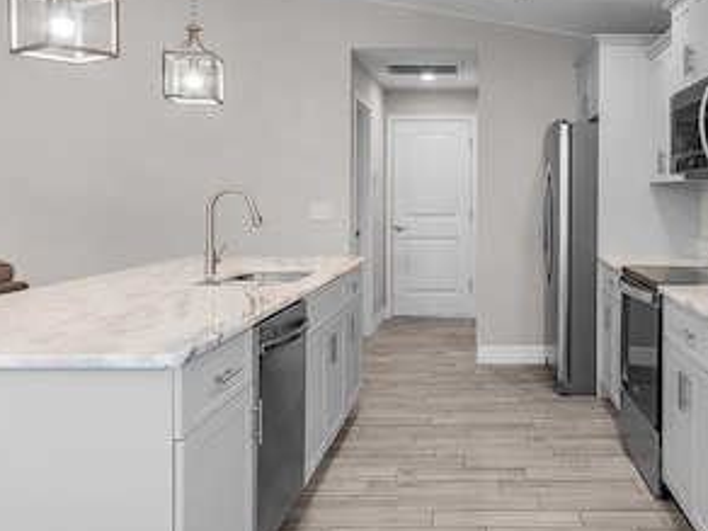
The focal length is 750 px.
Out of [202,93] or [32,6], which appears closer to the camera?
[32,6]

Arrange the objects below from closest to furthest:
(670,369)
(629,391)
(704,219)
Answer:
(670,369) < (629,391) < (704,219)

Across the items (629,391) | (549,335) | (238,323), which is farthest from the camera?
(549,335)

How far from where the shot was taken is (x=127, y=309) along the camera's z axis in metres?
2.54

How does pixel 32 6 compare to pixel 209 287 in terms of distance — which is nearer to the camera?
pixel 32 6

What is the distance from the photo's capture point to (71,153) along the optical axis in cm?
576

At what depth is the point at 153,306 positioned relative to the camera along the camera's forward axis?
2582mm

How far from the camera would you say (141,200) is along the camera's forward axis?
572 centimetres

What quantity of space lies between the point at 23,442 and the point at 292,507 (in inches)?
53.4

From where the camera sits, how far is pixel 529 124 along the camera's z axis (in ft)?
17.7

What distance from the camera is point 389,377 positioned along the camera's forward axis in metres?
5.33

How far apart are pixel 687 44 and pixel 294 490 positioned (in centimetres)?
270

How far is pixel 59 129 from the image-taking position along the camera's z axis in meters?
5.76

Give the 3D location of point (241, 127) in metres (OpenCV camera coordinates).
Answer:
(-0.79, -1.02, 5.57)

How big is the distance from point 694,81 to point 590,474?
6.23 ft

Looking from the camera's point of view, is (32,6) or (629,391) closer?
(32,6)

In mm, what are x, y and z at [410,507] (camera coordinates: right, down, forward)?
(251, 975, 3112)

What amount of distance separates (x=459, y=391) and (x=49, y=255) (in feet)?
10.3

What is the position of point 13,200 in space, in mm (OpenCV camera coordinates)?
(-2399, -499, 5842)

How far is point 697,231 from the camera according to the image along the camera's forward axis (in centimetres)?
444

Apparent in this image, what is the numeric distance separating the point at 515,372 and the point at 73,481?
12.7 feet

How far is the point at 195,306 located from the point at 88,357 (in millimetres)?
692

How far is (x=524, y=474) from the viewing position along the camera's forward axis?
11.1 feet
